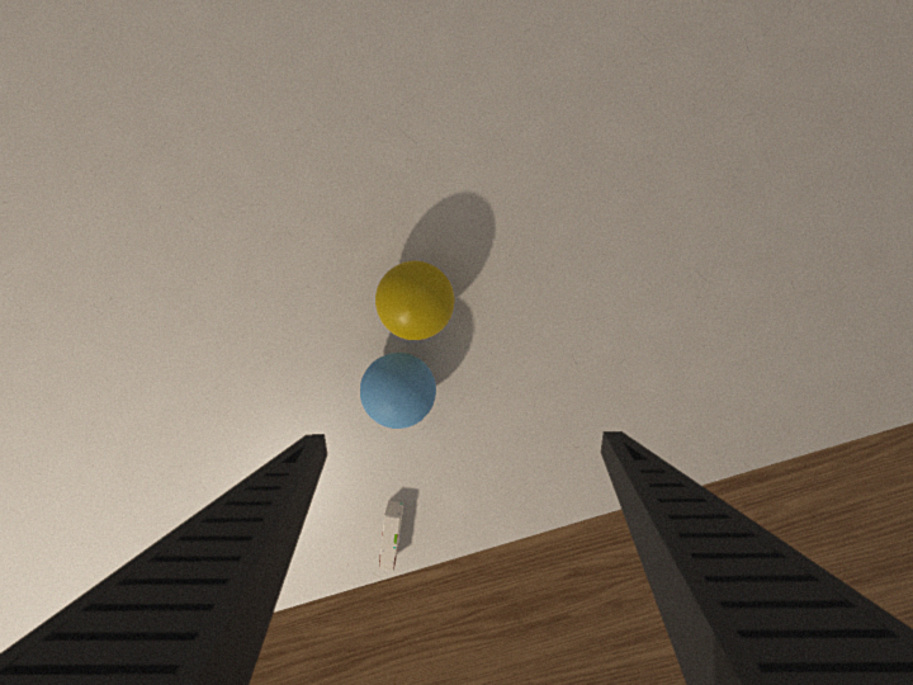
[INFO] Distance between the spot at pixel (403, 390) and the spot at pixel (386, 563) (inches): 7.0
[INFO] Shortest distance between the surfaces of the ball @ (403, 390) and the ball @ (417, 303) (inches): 0.5
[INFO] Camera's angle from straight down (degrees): 16
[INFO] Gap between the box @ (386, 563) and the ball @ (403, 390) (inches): 3.4
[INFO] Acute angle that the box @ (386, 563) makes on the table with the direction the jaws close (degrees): 81
